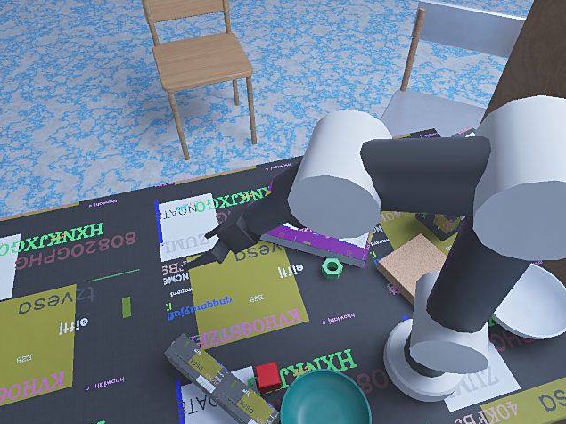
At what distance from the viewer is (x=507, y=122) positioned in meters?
0.330

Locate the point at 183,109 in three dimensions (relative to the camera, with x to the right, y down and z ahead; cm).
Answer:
(-61.3, -63.2, 255.1)

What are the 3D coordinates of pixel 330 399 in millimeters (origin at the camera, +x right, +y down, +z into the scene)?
(69, 276, 610)

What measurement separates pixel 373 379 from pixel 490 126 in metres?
0.436

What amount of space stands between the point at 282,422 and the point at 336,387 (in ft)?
0.319

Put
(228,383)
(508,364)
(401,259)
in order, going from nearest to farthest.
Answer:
(228,383) → (508,364) → (401,259)

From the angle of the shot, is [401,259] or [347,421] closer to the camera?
[347,421]

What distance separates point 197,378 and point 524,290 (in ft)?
1.840

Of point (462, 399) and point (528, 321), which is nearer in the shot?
point (462, 399)

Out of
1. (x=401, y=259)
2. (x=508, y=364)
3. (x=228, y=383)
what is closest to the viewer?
(x=228, y=383)

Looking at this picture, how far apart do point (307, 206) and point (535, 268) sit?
1.674 ft

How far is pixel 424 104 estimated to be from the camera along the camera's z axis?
5.878 ft

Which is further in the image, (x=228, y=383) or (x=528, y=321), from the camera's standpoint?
(x=528, y=321)

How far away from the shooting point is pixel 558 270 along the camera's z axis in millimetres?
915

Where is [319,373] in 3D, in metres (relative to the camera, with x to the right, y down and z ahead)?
(0.054, 0.240, 0.615)

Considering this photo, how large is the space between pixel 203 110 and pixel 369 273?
2.041 metres

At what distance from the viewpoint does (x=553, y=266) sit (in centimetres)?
92.5

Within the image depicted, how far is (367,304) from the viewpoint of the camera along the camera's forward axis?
2.334 ft

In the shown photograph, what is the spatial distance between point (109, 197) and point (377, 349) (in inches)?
24.16

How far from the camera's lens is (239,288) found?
2.411 ft

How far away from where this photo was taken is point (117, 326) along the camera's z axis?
0.692 meters

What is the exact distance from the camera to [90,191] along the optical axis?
2.121 metres

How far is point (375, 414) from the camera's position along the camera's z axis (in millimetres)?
600
